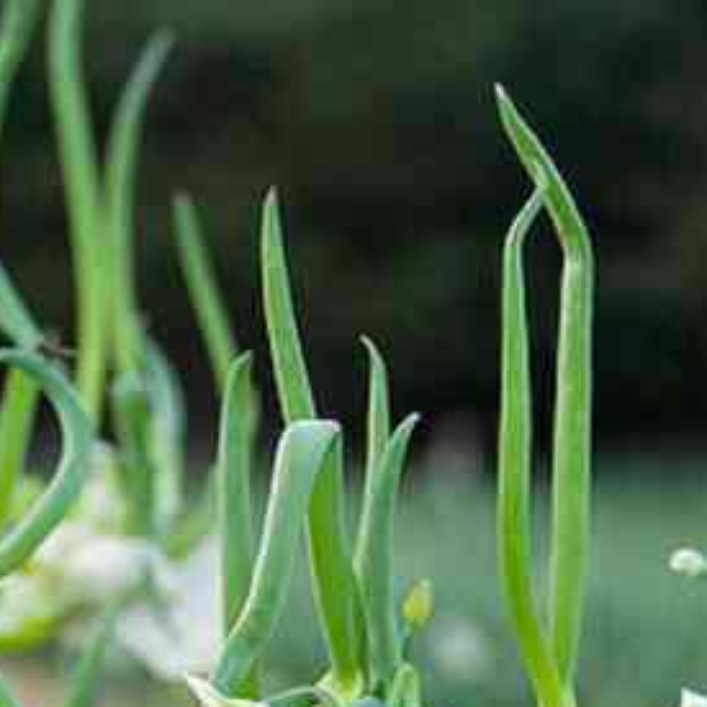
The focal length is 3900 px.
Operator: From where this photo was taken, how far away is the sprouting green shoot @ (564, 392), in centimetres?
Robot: 60.4 centimetres
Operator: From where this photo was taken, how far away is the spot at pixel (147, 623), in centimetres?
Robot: 89.4 centimetres
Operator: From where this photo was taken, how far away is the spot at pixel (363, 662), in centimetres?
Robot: 59.1 centimetres
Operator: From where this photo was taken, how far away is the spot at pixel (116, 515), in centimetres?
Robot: 88.5 centimetres
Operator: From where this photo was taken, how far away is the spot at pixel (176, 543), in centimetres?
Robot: 89.7 centimetres
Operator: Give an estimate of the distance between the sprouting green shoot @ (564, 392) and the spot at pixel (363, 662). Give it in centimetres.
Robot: 5.4 centimetres
